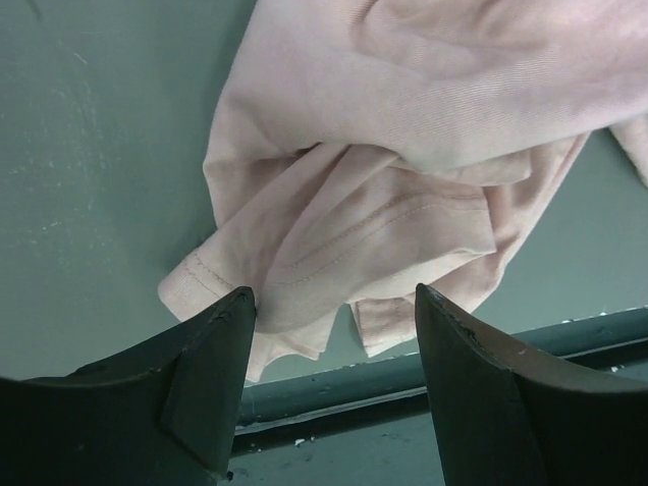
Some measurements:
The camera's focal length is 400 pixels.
### Depth estimate for pixel (165, 224), please.
162 millimeters

### What is the true 3D distance from pixel (629, 361) to pixel (492, 84)?
228 millimeters

### distance from camera to pixel (629, 361)?
254 millimeters

### Pixel (492, 84) — depth?
132 millimeters

